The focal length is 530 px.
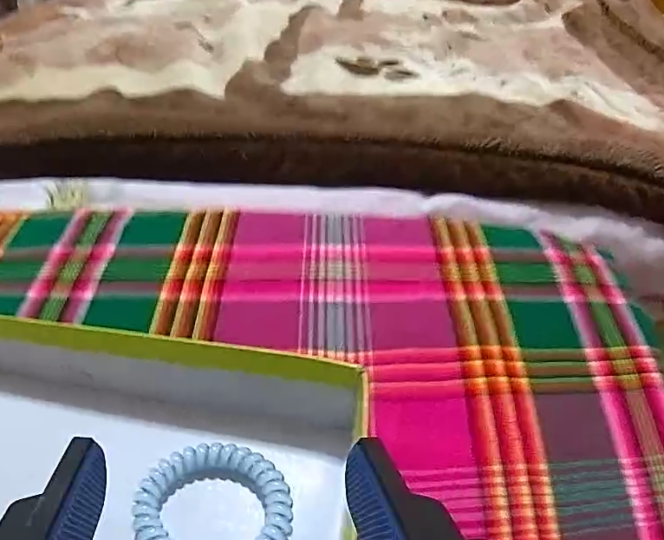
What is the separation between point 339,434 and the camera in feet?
0.620

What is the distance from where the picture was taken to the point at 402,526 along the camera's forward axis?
84 mm

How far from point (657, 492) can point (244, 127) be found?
399 millimetres

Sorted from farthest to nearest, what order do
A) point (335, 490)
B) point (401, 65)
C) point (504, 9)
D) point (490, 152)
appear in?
point (504, 9) > point (401, 65) > point (490, 152) > point (335, 490)

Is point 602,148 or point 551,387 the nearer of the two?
point 551,387

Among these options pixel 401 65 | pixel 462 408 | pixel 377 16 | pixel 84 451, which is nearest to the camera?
pixel 84 451

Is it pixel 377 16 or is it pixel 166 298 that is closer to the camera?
pixel 166 298

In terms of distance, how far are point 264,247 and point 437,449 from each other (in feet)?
0.470

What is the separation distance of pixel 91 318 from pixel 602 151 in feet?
1.394

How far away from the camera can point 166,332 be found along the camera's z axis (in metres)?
0.234

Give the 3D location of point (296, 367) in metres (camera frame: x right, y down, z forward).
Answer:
(-0.012, 0.034, 0.184)

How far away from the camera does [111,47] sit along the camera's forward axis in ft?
2.695

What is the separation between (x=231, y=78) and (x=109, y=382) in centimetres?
57.1

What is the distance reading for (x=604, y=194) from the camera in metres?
0.414

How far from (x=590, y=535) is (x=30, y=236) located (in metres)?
0.331

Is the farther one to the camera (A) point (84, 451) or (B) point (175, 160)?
(B) point (175, 160)

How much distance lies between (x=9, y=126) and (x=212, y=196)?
24.8 centimetres

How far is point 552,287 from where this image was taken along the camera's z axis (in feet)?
0.879

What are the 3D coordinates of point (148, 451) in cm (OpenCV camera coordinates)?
(-6.7, 6.8, 18.2)

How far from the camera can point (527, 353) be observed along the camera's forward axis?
0.231 m

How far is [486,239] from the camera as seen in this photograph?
11.67 inches

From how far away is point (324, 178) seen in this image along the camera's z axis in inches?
16.74

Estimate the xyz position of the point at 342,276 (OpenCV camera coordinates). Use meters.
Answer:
(0.005, 0.003, 0.269)
